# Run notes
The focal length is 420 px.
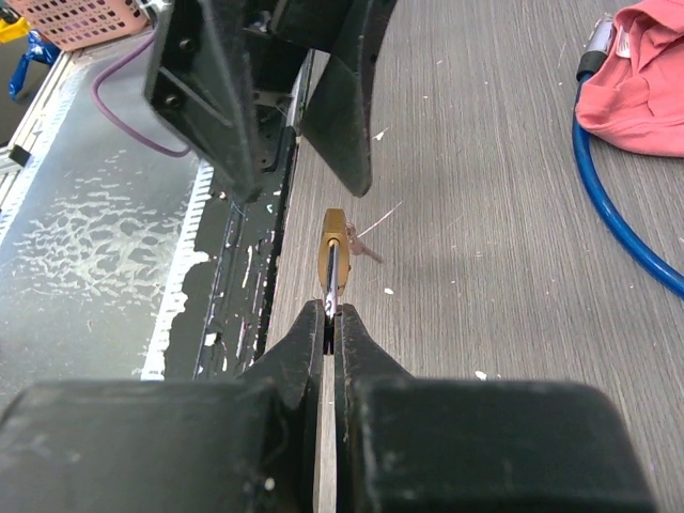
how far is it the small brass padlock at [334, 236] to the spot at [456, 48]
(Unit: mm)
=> 429 mm.
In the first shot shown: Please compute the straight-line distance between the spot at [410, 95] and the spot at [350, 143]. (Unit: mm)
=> 270 mm.
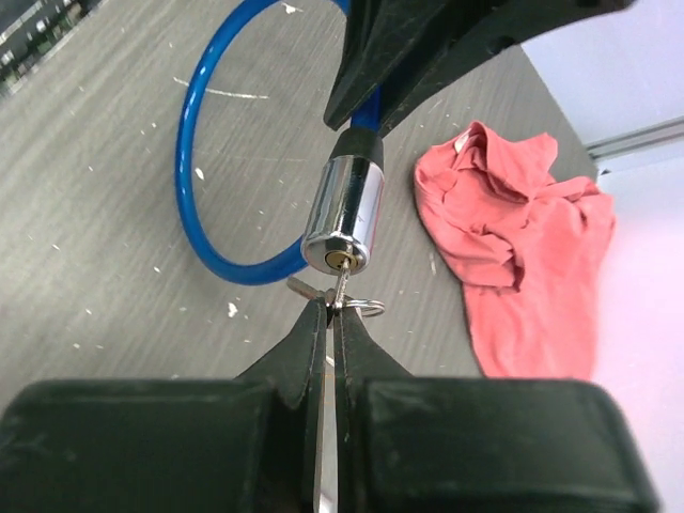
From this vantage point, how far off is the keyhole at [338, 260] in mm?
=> 145 mm.
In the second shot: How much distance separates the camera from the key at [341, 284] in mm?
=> 145 mm.
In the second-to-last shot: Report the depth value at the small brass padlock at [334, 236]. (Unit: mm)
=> 167 mm.
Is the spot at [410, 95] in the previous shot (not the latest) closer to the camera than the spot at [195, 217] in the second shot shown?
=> Nope.
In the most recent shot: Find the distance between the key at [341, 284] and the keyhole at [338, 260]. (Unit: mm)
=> 9 mm.
